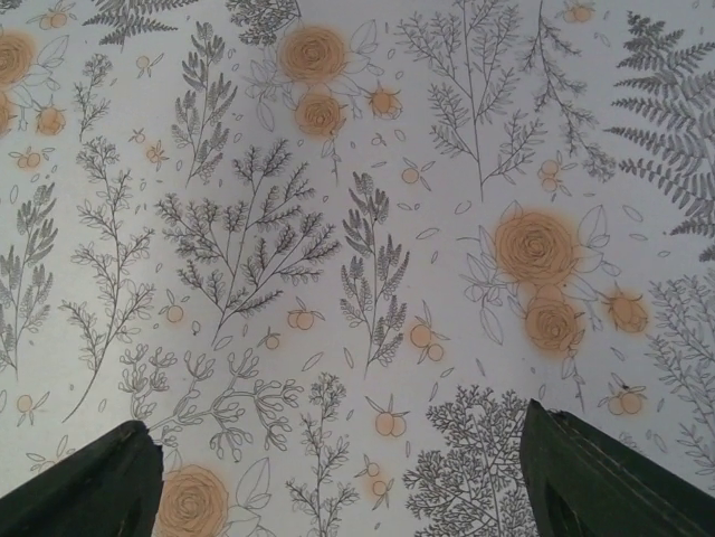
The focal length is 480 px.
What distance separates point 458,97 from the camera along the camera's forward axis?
28.1cm

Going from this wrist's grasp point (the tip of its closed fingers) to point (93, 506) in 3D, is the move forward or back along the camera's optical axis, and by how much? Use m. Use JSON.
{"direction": "back", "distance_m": 0.023}

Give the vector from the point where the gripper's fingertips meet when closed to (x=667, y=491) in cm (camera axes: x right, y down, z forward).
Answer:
(4.2, -0.6, -3.2)

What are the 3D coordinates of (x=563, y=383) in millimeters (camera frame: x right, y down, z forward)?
(103, 57, 242)

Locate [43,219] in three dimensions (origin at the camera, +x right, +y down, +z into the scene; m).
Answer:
(-0.179, -0.028, 0.265)

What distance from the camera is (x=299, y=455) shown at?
0.234 meters

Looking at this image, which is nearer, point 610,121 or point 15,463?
point 15,463

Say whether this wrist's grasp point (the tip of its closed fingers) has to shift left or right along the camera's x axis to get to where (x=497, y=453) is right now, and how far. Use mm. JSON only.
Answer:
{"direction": "right", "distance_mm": 70}

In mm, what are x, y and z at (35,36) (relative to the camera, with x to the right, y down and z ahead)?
(-205, -147, 295)

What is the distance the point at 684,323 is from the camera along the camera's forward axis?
0.249m

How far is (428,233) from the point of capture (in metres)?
0.262

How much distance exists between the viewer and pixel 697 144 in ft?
0.896

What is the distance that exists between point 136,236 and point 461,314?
182 millimetres

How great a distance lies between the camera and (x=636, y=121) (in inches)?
10.91

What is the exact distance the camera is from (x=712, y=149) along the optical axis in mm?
272

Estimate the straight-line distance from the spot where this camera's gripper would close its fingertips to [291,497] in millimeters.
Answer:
157

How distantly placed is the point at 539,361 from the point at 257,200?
17.1 centimetres

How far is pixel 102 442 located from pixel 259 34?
10.88 inches

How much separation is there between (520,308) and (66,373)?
24.0cm

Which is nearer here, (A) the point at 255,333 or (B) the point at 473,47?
(A) the point at 255,333

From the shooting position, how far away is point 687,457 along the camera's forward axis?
0.766ft

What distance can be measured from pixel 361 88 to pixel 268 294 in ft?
0.435

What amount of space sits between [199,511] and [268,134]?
203mm

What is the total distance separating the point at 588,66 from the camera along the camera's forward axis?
286 mm
